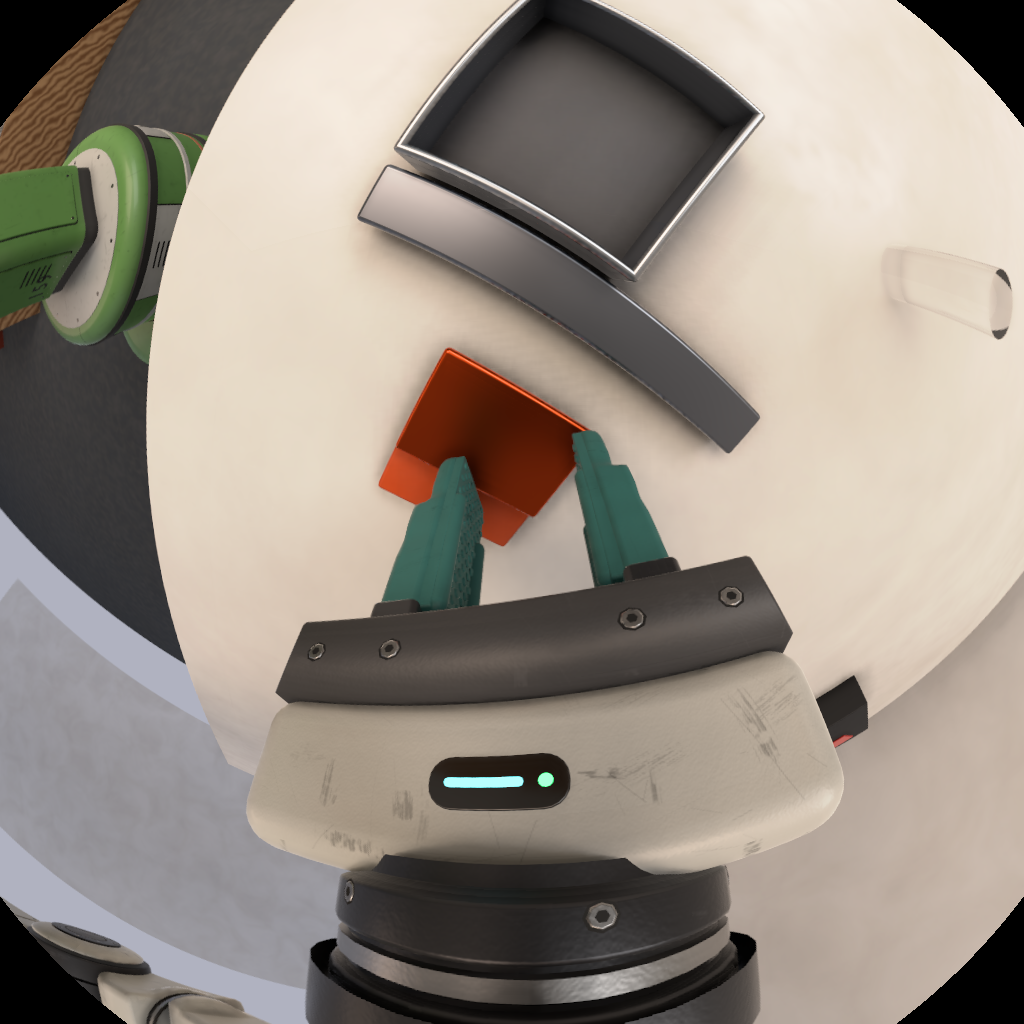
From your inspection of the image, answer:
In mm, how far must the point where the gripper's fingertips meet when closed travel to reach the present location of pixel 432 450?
41

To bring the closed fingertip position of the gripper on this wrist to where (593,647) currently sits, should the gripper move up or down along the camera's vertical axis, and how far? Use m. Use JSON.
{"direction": "down", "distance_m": 0.036}

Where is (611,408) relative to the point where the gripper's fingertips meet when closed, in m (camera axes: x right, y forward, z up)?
(0.038, 0.009, 0.031)

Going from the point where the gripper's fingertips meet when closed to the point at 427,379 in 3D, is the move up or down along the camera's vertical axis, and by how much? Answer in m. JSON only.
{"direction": "up", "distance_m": 0.042}

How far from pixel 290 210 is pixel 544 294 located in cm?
11.5

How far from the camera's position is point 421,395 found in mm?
145

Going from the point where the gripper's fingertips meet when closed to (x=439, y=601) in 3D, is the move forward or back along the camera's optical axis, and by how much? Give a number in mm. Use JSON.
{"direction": "back", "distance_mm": 64}

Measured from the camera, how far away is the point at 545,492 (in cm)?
17.1

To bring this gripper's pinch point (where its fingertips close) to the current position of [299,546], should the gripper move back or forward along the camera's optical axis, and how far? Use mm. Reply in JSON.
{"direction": "forward", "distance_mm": 60}

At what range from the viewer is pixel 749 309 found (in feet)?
0.43

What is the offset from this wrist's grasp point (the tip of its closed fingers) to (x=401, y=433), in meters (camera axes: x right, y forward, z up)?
(-0.052, 0.003, 0.018)

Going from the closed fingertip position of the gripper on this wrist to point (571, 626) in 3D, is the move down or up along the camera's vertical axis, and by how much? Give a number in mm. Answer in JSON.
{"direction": "down", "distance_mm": 34}

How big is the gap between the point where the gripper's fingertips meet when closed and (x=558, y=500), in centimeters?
4.3

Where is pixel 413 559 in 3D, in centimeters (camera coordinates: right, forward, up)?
(-2.6, 10.1, -1.3)

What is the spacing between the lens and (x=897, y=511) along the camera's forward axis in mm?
190

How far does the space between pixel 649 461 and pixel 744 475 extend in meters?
0.06

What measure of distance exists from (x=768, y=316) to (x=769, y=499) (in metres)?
0.10

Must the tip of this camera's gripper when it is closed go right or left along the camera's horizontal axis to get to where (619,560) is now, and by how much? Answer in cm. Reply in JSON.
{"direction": "right", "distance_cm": 1.9}

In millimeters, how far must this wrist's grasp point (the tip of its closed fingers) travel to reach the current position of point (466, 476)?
25

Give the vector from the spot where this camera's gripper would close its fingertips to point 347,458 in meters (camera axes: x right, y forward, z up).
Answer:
(-0.086, 0.025, 0.012)
